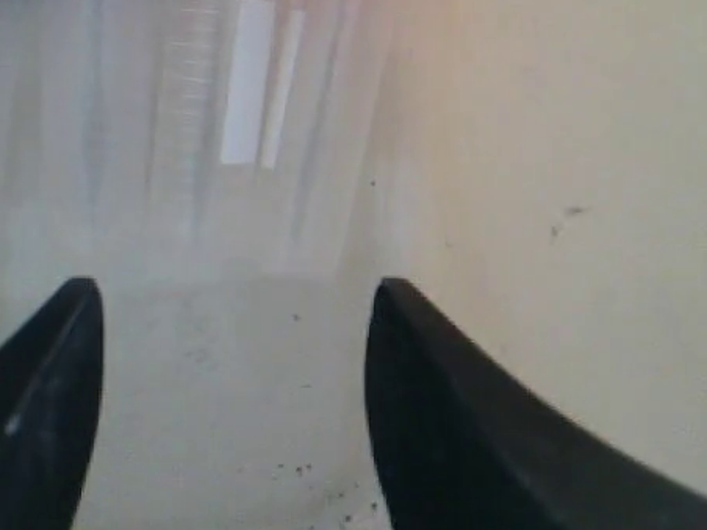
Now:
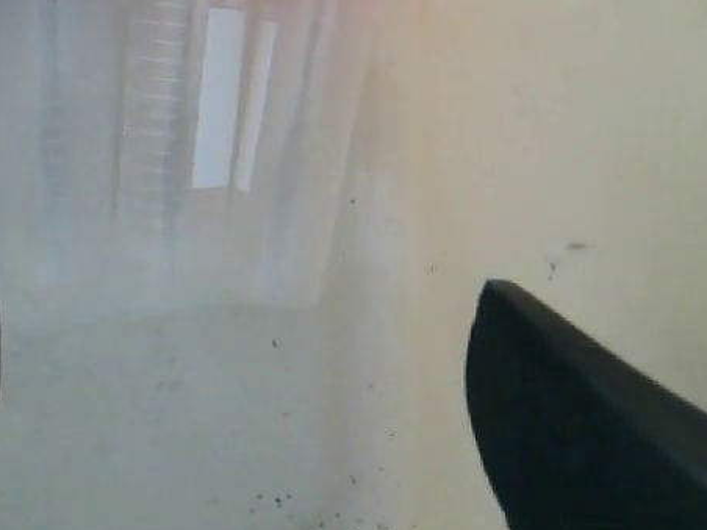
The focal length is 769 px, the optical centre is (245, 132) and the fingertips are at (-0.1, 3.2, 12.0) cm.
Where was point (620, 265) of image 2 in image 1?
[614, 227]
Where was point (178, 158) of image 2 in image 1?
[208, 136]
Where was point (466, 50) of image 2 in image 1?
[482, 37]
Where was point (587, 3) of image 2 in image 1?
out of view
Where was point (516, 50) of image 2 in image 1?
[526, 36]
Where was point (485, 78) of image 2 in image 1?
[498, 63]
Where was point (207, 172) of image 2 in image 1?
[234, 150]
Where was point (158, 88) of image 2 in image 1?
[192, 71]
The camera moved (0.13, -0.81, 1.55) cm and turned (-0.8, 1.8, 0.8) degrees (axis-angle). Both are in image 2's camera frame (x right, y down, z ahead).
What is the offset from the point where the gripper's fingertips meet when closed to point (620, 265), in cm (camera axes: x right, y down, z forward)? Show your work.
Same point in image 1: (614, 227)
Lens distortion: small
Corrected for the turn = (614, 227) rotated by (0.8, -1.8, -0.8) degrees = (585, 210)
Shift in y = 210 - 265 = -55 px
Pixels from centre = 210 - 132 = 78 px
Depth = (focal length · move down - pixels from centre · move ahead) / shift = (769 · (-0.81) - 78 · 1.55) / (-55) = (-622.89 - 120.9) / (-55) = -743.79 / (-55) = 13.5 cm
Right of the camera = (x - centre x) · depth / focal length = (620 - 245) · 13.5 / 769 = 6.6 cm
Down from the camera = (y - centre y) · depth / focal length = (265 - 132) · 13.5 / 769 = 2.3 cm
Offset = (right, down, depth) - fingertips = (6.6, 2.3, 13.5) - (-0.1, 3.2, 12.0) = (6.7, -0.9, 1.5) cm
Is that point where the fingertips would close? no
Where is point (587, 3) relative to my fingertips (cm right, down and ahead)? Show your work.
Same point in image 1: out of view, so can't triangulate
Estimated depth ≈ 13.9 cm
Right of the camera = (x - centre x) · depth / focal length = (587 - 245) · 13.9 / 769 = 6.2 cm
Down from the camera = (y - centre y) · depth / focal length = (3 - 132) · 13.9 / 769 = -2.3 cm
Offset = (right, down, depth) - fingertips = (6.2, -2.3, 13.9) - (-0.1, 3.2, 12.0) = (6.3, -5.5, 1.9) cm
Is that point where the fingertips would close? no
